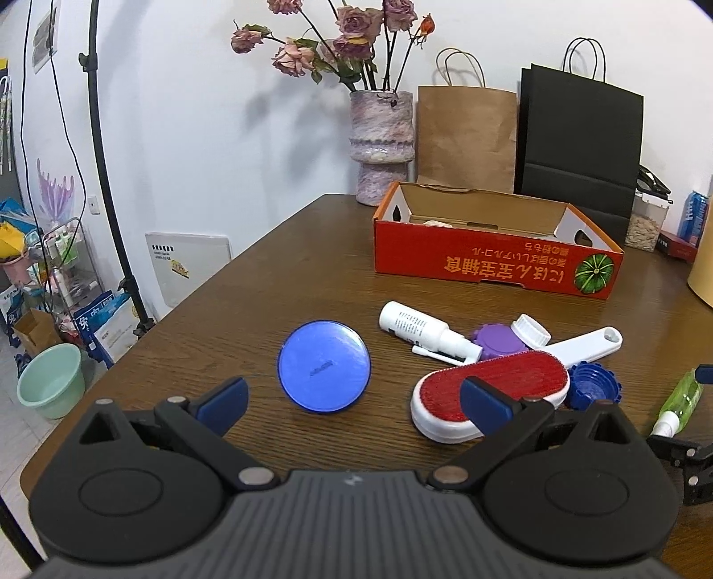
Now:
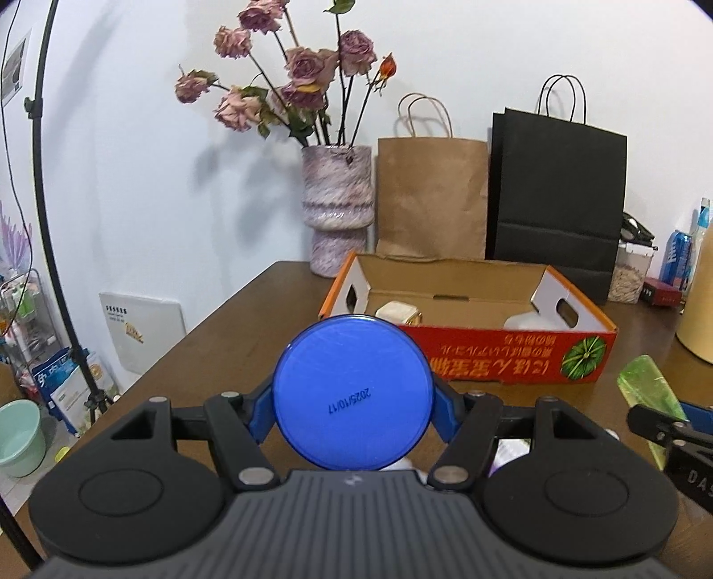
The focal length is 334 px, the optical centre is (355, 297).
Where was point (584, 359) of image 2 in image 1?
[595, 275]
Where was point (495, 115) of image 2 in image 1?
[523, 70]
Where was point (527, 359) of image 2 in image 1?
[544, 267]
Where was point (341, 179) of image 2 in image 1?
[386, 119]
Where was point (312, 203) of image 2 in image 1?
[360, 140]
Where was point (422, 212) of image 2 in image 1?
[457, 152]
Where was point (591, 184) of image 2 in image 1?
[609, 135]
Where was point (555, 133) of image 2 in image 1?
[578, 89]
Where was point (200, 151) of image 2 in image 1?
[251, 97]
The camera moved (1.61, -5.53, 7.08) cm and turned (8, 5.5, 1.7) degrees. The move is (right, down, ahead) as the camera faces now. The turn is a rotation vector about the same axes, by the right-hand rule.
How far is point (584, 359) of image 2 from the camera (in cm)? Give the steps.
Match in image 1: (595, 275)
Lens distortion: too large to triangulate
Depth ≈ 29.7 cm
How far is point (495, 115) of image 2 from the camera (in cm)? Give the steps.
Match in image 1: (523, 70)
Lens distortion: too large to triangulate
Depth ≈ 50.7 cm
